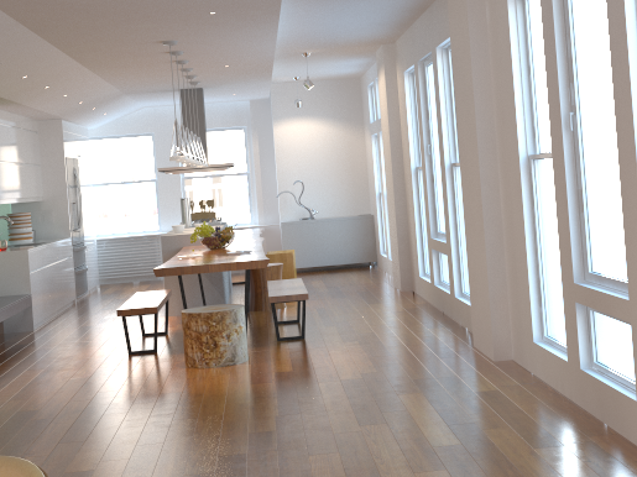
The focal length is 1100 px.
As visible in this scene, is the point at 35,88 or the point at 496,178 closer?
the point at 496,178

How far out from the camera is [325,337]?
8987 millimetres

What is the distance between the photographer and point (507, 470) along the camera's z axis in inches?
184

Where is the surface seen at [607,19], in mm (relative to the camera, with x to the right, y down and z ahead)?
(1275, -966, 4729)

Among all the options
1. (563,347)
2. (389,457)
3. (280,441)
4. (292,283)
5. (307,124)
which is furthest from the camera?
(307,124)

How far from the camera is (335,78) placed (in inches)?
612

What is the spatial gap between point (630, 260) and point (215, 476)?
81.7 inches

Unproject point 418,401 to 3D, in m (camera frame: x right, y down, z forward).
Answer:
(0.57, 0.92, 6.24)

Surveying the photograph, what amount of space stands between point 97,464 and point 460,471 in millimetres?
1821

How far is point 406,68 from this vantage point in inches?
435

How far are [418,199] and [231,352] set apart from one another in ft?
12.8

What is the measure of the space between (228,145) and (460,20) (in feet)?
30.4

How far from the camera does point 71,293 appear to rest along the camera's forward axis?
43.9 feet

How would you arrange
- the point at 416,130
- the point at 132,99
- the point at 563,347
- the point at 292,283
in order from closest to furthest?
1. the point at 563,347
2. the point at 292,283
3. the point at 416,130
4. the point at 132,99

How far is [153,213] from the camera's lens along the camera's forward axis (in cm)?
1632

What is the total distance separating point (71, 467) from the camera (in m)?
5.41

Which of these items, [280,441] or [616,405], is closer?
[616,405]

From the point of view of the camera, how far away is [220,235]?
33.8 feet

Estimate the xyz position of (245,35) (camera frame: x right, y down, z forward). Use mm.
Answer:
(-602, -1681, 9020)

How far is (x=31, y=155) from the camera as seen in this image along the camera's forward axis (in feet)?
42.6

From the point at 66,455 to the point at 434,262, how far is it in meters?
5.33

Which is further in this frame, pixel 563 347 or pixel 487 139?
pixel 487 139

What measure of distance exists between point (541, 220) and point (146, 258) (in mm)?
10471
